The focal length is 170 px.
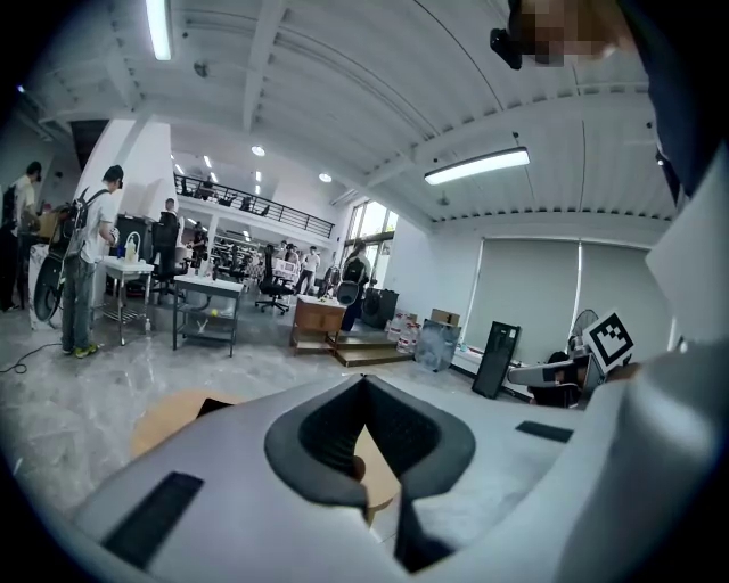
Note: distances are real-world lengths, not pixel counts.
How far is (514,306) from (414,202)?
2724 millimetres

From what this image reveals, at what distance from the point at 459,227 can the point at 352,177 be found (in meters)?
2.392

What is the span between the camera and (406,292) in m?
4.220

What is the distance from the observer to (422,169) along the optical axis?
2.132m

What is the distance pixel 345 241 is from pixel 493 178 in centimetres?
526.2

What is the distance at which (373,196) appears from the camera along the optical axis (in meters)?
2.804

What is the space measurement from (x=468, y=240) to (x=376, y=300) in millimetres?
2348

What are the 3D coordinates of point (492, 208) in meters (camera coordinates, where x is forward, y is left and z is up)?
(2.464, -2.335, 1.471)

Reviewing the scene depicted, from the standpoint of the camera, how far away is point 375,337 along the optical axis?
3195mm

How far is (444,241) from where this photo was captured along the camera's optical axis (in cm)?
354.3

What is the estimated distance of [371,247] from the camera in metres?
6.175

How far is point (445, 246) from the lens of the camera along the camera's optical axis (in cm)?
350.3

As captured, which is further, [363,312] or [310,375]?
[363,312]

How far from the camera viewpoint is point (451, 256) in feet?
11.077

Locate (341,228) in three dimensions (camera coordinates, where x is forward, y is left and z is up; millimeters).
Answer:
(6256, 787, 2380)

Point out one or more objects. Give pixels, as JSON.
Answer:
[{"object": "table", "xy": [171, 416]}]

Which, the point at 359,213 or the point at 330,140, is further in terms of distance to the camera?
the point at 359,213
